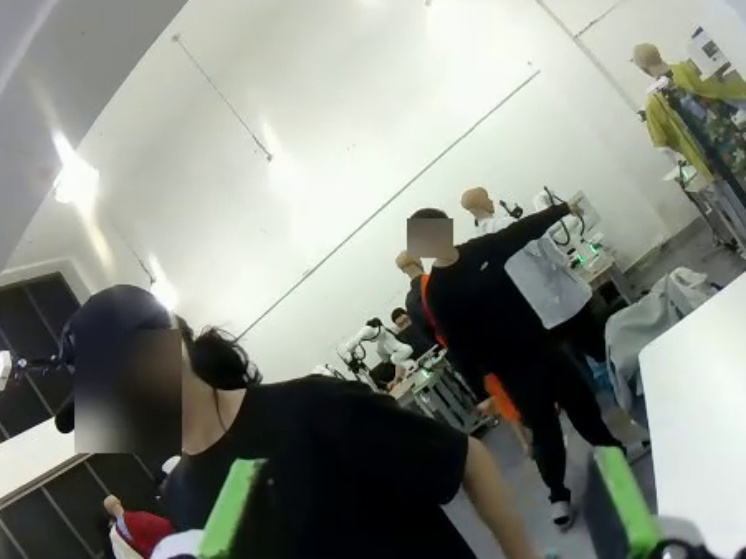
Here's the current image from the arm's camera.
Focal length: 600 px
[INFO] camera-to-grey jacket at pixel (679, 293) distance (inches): 84.4
